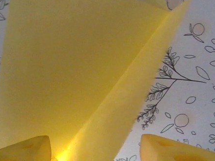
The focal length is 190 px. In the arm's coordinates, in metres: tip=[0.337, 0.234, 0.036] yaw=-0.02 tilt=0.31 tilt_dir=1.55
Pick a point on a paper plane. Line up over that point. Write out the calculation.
Paper plane: at (82, 67)
Spot straight below the gripper: (95, 128)
Gap right in the picture ≈ -0.007 m
Gap up in the picture ≈ 0.037 m
Picture right, in the arm's axes = (cos(yaw), sin(yaw)) = (cos(-0.02), sin(-0.02)) = (1.000, -0.020)
Picture up, in the arm's axes = (-sin(yaw), cos(yaw)) = (0.020, 1.000)
Move = gap right × picture right + gap up × picture up = -0.007 × (1.000, -0.020) + 0.037 × (0.020, 1.000) = (-0.006, 0.037) m
New position = tip + move = (0.337, 0.234) + (-0.006, 0.037) = (0.331, 0.271) m
Length of the move = √((-0.006)² + 0.037²) = 0.037 m
Lined up already (within 0.02 m)? 0.037 ≥ 0.02, so no
